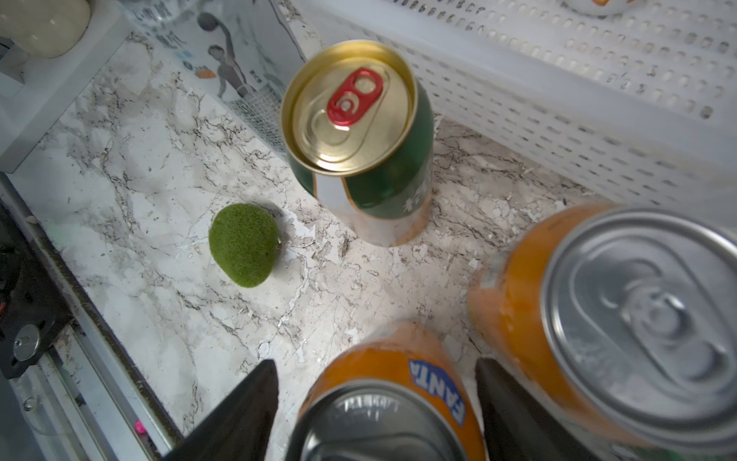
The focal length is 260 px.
From the lens, the Fanta at [398, 384] is about 7.1 cm away.
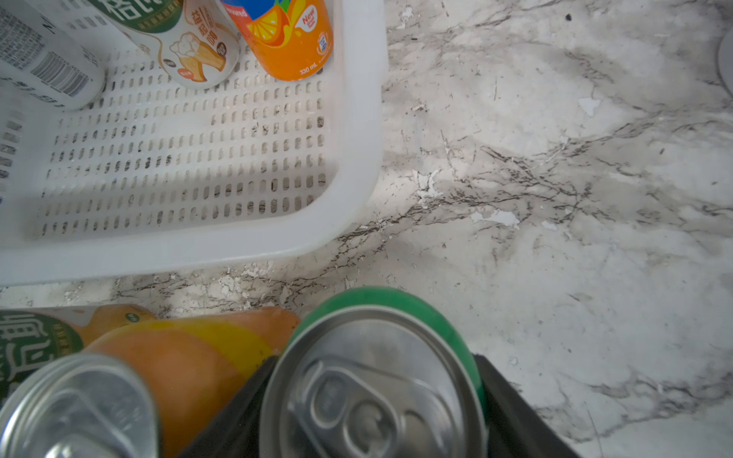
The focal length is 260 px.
From the lens, the spot at [517, 71] is about 20.3 cm away.
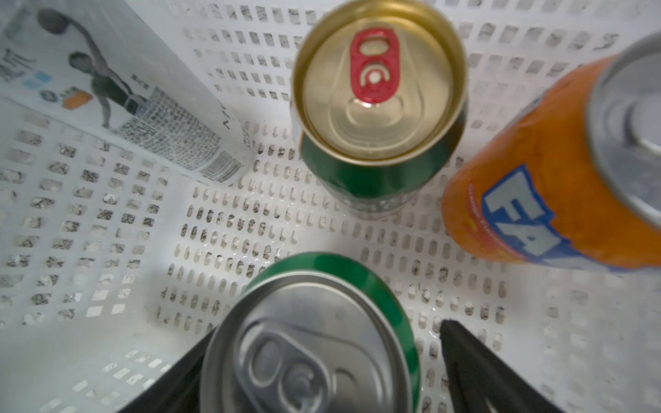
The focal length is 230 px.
From the lens, the gold-topped green-and-cream can at [379, 78] is about 6.6 cm away.
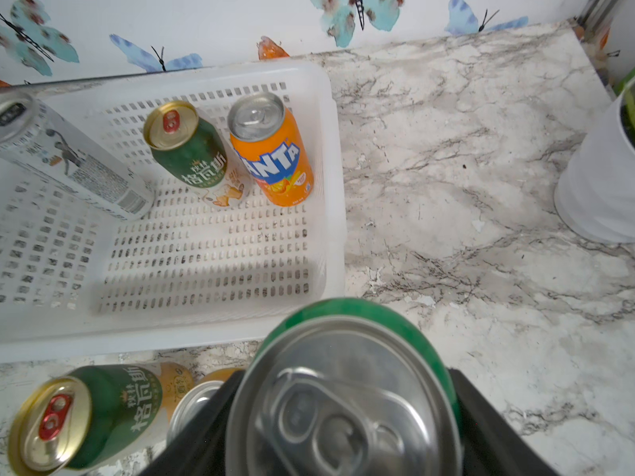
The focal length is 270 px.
From the lens, the spot at [511, 275] is about 27.2 cm away.
